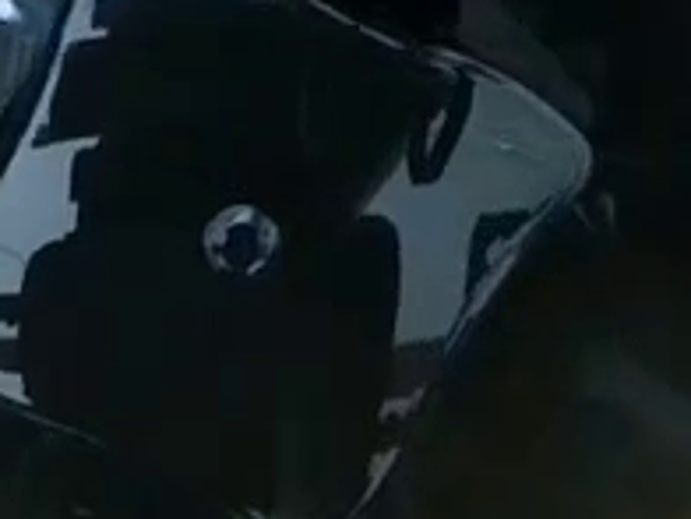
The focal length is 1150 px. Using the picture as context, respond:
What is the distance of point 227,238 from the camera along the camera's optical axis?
13.2cm

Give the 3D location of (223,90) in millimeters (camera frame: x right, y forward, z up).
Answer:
(-14, 130, 19)

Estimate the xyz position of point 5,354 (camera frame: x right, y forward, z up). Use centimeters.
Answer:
(-4.0, 12.9, -1.1)

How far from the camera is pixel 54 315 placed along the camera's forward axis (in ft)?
0.425

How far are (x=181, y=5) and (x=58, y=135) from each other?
0.78 inches

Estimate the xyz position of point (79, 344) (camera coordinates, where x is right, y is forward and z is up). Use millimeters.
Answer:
(-31, 130, -10)

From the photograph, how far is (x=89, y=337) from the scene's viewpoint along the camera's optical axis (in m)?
0.130

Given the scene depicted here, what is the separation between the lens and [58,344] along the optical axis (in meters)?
0.130

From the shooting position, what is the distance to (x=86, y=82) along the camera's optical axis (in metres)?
0.127

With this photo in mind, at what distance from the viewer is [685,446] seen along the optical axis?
0.117 m

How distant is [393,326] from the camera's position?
0.438 ft

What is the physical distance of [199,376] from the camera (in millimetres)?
131

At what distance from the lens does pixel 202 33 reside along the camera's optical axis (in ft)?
0.421
